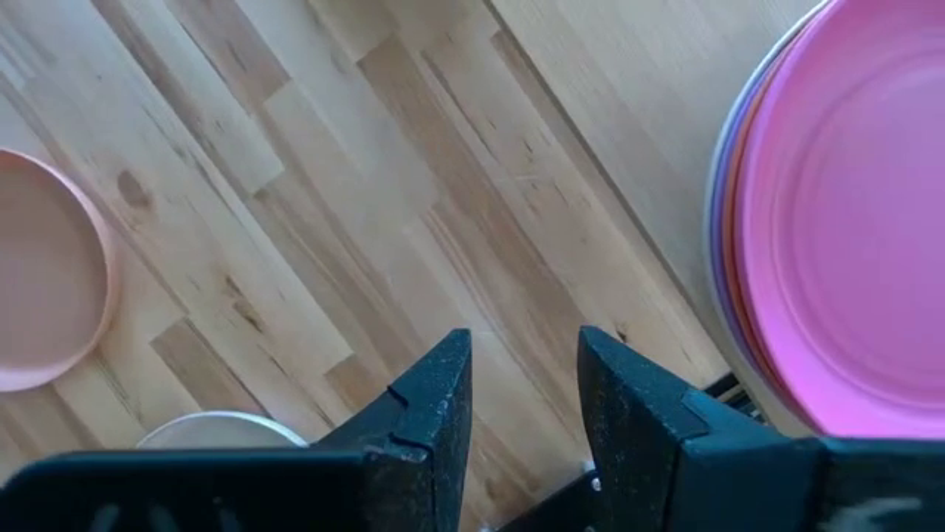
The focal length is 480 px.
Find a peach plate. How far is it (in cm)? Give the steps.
Location: (43, 274)
Opposite edges: (61, 173), (61, 374)
Size in the image = 374 − 173 = 201 px
True size ≈ 15.7 cm
Distance = focal length × true size / size in the image = 480 × 15.7 / 201 = 37.5 cm
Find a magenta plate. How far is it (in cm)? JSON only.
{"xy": [855, 222], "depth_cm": 18.5}
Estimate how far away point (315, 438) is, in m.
0.39
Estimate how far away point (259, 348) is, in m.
0.38
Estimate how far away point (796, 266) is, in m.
0.18
